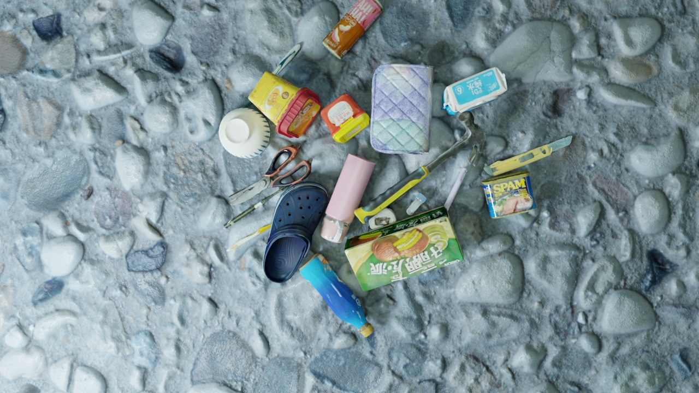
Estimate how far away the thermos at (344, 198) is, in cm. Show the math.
Opposite edges: (362, 158), (329, 241)
Real span across the view ~ 19.9 cm
Apparent span = sqrt((362 - 329)**2 + (241 - 158)**2) = 89 px
Focal length ~ 500 px
Depth = focal length * real span / apparent span = 500 * 19.9 / 89 = 111.8 cm
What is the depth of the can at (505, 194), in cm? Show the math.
Opposite edges: (486, 200), (532, 189)
Real span across the view ~ 10.3 cm
Apparent span = sqrt((532 - 486)**2 + (200 - 189)**2) = 47 px
Depth = focal length * real span / apparent span = 500 * 10.3 / 47 = 109.6 cm
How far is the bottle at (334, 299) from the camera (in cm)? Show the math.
Opposite edges: (308, 261), (371, 333)
Real span across the view ~ 22.2 cm
Apparent span = sqrt((371 - 308)**2 + (333 - 261)**2) = 96 px
Depth = focal length * real span / apparent span = 500 * 22.2 / 96 = 115.6 cm
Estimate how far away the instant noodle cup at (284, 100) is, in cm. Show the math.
Opposite edges: (256, 85), (312, 122)
Real span across the view ~ 15.0 cm
Apparent span = sqrt((312 - 256)**2 + (122 - 85)**2) = 67 px
Depth = focal length * real span / apparent span = 500 * 15.0 / 67 = 111.9 cm
